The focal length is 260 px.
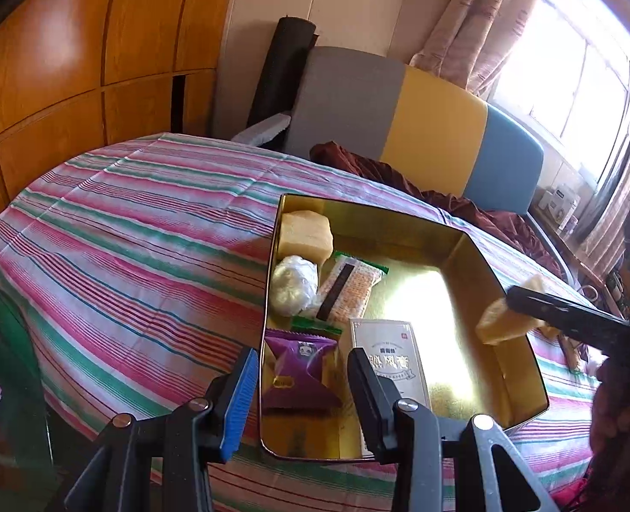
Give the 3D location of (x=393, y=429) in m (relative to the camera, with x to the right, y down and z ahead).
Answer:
(0.024, 0.051, 0.064)

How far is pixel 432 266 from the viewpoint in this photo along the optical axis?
0.353m

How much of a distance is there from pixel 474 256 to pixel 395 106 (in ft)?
2.620

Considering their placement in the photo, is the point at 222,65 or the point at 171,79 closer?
the point at 171,79

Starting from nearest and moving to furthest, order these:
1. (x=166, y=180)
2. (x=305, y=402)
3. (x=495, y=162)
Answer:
1. (x=305, y=402)
2. (x=166, y=180)
3. (x=495, y=162)

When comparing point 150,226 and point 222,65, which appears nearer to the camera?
point 150,226

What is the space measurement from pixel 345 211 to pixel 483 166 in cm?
93.5

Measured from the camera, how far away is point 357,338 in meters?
0.166

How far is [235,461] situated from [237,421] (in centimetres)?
11.4

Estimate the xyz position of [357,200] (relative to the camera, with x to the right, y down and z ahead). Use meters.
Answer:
(0.073, -0.097, 0.444)

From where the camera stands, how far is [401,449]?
0.187ft

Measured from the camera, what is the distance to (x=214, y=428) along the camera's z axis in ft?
0.194

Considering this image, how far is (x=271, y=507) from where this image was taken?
0.113 metres

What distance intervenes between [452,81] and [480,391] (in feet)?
3.972

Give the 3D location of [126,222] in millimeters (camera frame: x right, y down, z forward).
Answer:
(-251, -52, 287)

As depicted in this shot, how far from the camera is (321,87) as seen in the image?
884 mm

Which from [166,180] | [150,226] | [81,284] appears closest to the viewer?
[81,284]

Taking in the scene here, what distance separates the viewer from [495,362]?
24.4 centimetres

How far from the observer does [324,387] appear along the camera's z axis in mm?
163

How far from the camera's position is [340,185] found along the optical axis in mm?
476

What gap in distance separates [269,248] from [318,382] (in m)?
0.181

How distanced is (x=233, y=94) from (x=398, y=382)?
4.793 ft

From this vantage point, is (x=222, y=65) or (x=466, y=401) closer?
(x=466, y=401)
